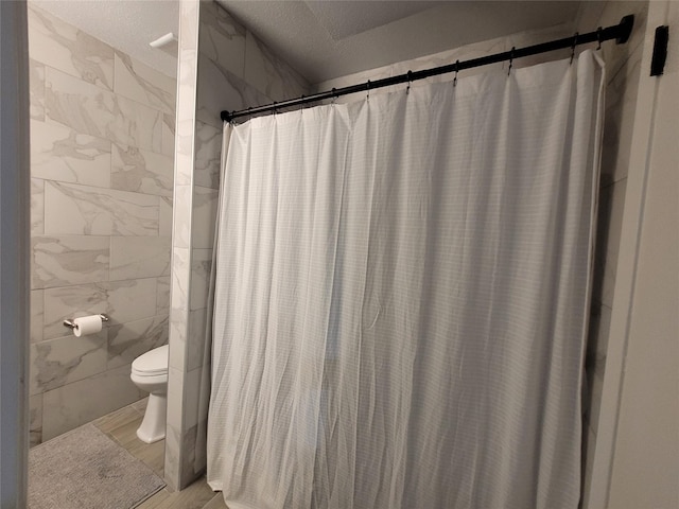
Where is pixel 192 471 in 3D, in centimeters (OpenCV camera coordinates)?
(-73, 107, 131)

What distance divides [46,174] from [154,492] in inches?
68.3

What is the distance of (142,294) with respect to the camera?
6.23 ft

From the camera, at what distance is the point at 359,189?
0.96 meters

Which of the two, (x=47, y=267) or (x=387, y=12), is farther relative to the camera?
(x=47, y=267)

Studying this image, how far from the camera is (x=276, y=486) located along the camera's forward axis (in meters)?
1.11

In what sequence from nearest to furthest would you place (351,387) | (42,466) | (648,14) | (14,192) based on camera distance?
1. (14,192)
2. (648,14)
3. (351,387)
4. (42,466)

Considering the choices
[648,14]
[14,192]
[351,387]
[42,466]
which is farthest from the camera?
[42,466]

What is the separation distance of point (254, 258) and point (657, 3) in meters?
1.31

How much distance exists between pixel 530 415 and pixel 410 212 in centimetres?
67

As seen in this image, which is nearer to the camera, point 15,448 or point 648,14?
point 15,448

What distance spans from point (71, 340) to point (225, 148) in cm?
150

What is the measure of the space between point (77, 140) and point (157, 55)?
0.74 m

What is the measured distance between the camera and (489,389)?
804 millimetres

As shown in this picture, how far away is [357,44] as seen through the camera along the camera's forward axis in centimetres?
147

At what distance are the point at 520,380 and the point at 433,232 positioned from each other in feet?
1.59

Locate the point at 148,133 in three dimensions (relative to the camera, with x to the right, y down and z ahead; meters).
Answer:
(-1.34, -0.85, 1.85)

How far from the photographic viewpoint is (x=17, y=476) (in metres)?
0.24

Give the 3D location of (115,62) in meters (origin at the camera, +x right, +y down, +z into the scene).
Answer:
(-1.41, -1.21, 1.67)

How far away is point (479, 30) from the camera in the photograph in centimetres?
134

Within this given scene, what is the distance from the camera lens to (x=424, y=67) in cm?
158

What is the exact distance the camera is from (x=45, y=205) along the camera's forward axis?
56.9 inches

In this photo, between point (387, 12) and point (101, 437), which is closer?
point (387, 12)
